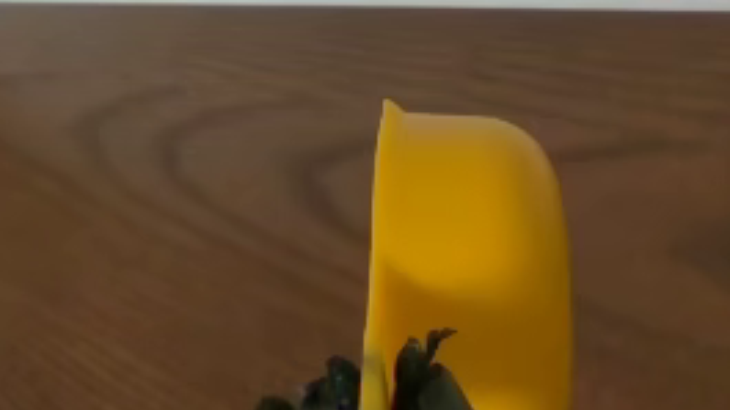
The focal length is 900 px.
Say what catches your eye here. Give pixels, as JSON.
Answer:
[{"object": "scoop", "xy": [466, 282]}]

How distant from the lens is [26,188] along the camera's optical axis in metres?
0.558

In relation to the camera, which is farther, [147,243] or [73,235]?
[73,235]

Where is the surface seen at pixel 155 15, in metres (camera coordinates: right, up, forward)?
(-0.143, 0.130, 0.599)

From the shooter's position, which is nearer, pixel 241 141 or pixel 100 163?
pixel 241 141

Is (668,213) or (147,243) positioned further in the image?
(147,243)

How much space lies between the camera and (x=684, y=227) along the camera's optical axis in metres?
0.314

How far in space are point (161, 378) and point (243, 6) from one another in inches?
9.58

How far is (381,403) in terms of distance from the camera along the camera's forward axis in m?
0.090

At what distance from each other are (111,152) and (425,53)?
20.9 centimetres

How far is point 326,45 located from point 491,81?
0.374ft

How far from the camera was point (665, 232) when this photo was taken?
0.317 m

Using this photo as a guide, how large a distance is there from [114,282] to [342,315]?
0.488 ft

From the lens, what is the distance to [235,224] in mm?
437

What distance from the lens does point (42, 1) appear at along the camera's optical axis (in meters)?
0.705

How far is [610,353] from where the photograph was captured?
304 millimetres

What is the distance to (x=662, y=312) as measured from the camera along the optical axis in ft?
0.991

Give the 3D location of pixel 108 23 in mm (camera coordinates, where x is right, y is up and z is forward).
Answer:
(-182, 130, 625)
